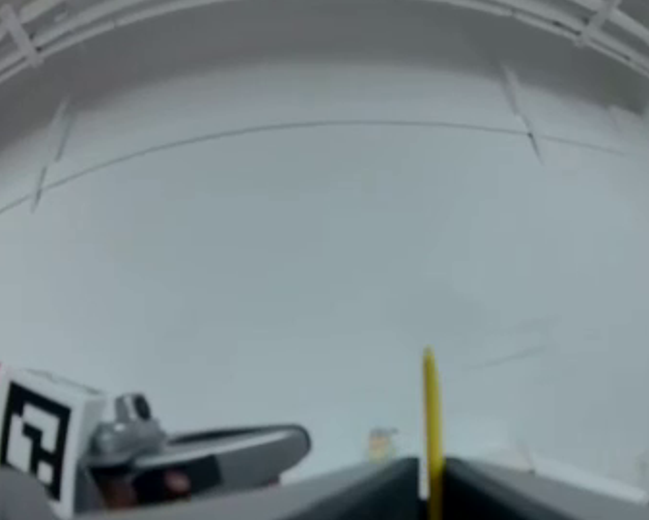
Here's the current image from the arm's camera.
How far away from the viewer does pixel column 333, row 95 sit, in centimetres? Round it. 132 cm
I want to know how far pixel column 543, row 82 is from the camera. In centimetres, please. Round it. 136 cm
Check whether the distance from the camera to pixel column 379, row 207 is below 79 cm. no
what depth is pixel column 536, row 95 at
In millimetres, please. 1309 mm
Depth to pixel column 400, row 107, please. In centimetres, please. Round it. 126 cm
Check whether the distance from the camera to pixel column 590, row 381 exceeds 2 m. no
